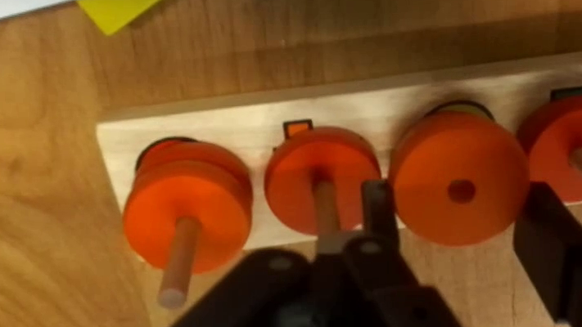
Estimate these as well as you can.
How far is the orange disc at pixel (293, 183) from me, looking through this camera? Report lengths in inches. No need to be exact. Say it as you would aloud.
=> seven inches
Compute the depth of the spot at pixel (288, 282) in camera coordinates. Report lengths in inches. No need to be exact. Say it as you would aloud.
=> four inches
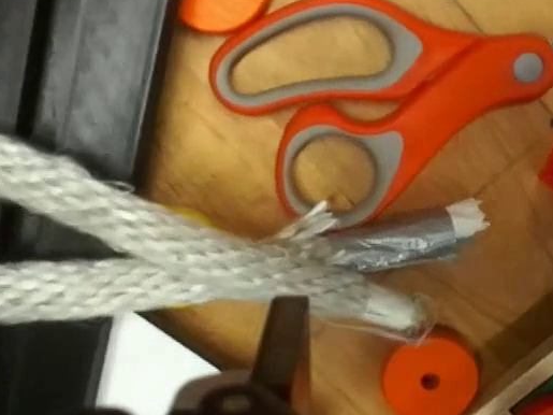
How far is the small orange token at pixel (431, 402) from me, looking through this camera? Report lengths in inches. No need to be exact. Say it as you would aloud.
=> eleven inches
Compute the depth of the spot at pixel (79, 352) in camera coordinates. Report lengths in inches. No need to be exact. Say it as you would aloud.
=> eleven inches
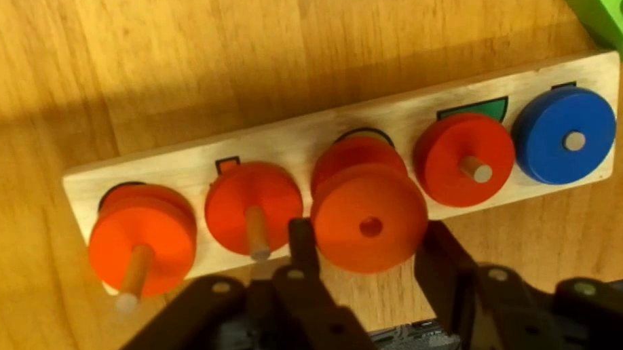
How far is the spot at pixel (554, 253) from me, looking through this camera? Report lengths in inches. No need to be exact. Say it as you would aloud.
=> nine inches
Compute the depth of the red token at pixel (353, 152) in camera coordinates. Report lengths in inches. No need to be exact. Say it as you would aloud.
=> seven inches
